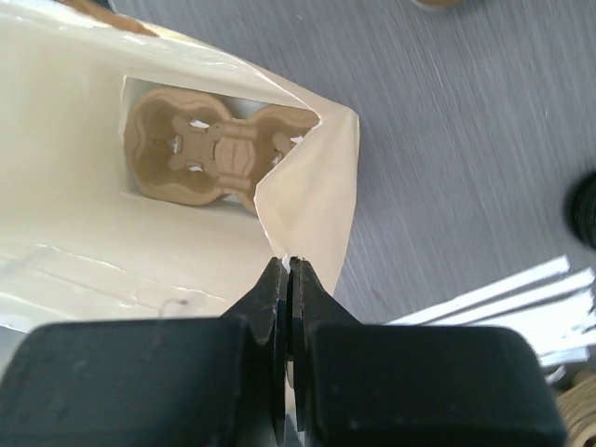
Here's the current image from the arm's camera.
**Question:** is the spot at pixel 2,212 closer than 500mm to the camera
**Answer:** Yes.

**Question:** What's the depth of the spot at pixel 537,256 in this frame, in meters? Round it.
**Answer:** 0.39m.

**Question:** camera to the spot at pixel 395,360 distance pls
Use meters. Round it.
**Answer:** 0.03m.

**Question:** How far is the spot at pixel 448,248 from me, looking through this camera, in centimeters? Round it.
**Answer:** 39cm.

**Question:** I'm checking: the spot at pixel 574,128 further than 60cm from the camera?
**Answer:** No.

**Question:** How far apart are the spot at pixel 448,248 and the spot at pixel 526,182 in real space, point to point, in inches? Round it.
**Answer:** 4in.

